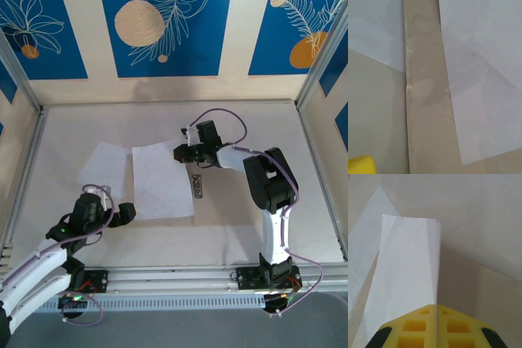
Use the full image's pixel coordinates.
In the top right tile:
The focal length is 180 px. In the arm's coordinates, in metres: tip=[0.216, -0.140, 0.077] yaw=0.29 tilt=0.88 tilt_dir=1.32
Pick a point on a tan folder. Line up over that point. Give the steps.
Tan folder: at (424, 134)
Going straight down, the gripper lands at: (422, 158)
Gap right in the picture: about 0.001 m
Gap up in the picture: about 0.020 m
Picture right, in the arm's axes = (cos(yaw), sin(yaw)) = (cos(0.29), sin(0.29)) = (0.958, 0.286)
Picture up, in the arm's axes = (-sin(yaw), cos(yaw)) = (-0.286, 0.958)
Move = gap right * picture right + gap up * picture up = 0.001 * (0.958, 0.286) + 0.020 * (-0.286, 0.958) = (-0.005, 0.019) m
Target = tip + move = (0.216, -0.140) + (-0.005, 0.019) = (0.211, -0.121) m
Length of the move = sqrt((-0.005)^2 + 0.019^2) = 0.01965 m
Lined up before the move (within 0.02 m)? 0.01965 < 0.02, so yes
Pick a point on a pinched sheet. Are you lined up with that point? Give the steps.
Pinched sheet: at (510, 57)
Going straight down, the gripper lands at: (422, 158)
Gap right in the picture: about 0.109 m
Gap up in the picture: about 0.119 m
Picture right, in the arm's axes = (cos(yaw), sin(yaw)) = (cos(0.29), sin(0.29)) = (0.958, 0.286)
Picture up, in the arm's axes = (-sin(yaw), cos(yaw)) = (-0.286, 0.958)
Move = gap right * picture right + gap up * picture up = 0.109 * (0.958, 0.286) + 0.119 * (-0.286, 0.958) = (0.070, 0.145) m
Target = tip + move = (0.216, -0.140) + (0.070, 0.145) = (0.286, 0.005) m
Length of the move = sqrt(0.070^2 + 0.145^2) = 0.161 m
Lined up (within 0.02 m)? 0.161 >= 0.02, so no
